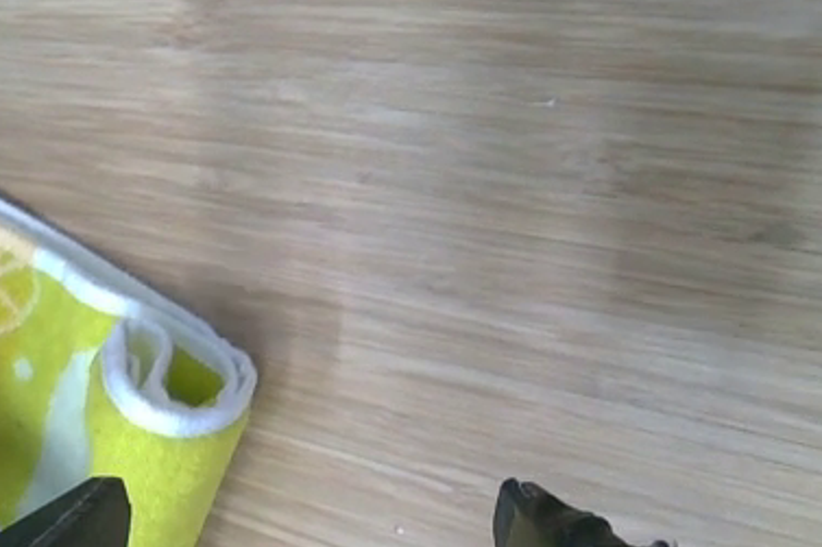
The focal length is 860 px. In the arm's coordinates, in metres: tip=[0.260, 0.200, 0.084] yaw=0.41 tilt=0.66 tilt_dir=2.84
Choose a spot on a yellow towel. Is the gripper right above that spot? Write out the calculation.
Yellow towel: at (18, 369)
Going straight down, the gripper lands at: (464, 351)
Gap right in the image: about -0.145 m
Gap up in the image: about -0.034 m
Image right, in the arm's axes = (cos(yaw), sin(yaw)) = (cos(0.41), sin(0.41)) = (0.917, 0.399)
Image up, in the arm's axes = (-sin(yaw), cos(yaw)) = (-0.399, 0.917)
Move = gap right * image right + gap up * image up = -0.145 * (0.917, 0.399) + (-0.034) * (-0.399, 0.917) = (-0.119, -0.089) m
Goal = tip + move = (0.260, 0.200) + (-0.119, -0.089) = (0.141, 0.111) m
Length of the move = sqrt((-0.119)^2 + (-0.089)^2) = 0.149 m
Lined up (within 0.02 m)? 0.149 >= 0.02, so no
